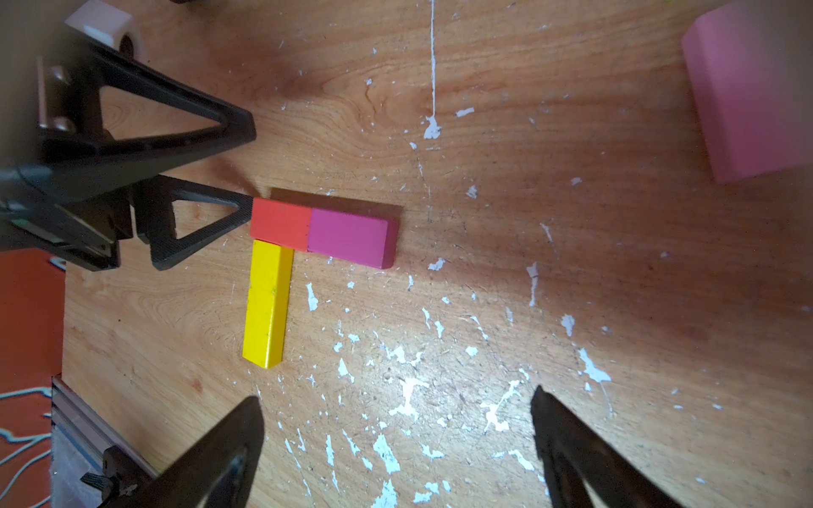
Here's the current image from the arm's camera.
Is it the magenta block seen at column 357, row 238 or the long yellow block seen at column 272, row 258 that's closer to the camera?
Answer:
The magenta block.
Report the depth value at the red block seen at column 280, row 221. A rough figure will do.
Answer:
21 centimetres.
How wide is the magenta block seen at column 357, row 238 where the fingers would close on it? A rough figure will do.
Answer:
3 centimetres.
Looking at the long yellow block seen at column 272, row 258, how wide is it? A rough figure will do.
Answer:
3 centimetres.
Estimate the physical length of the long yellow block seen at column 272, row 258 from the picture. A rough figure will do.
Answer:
9 centimetres.
